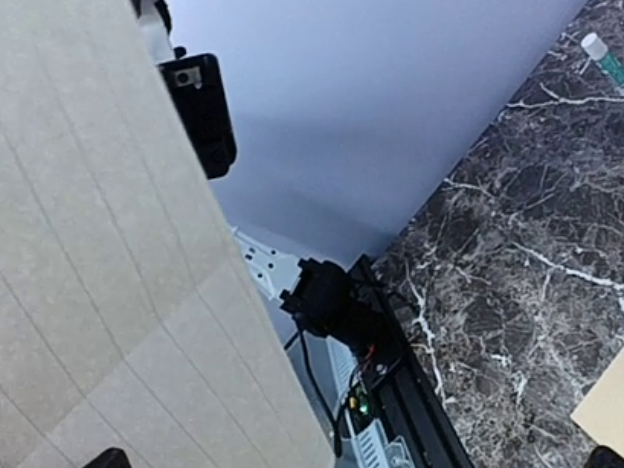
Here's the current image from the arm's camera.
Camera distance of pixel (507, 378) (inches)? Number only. 18.5
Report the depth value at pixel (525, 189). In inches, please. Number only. 24.4
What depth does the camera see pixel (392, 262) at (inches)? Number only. 32.0
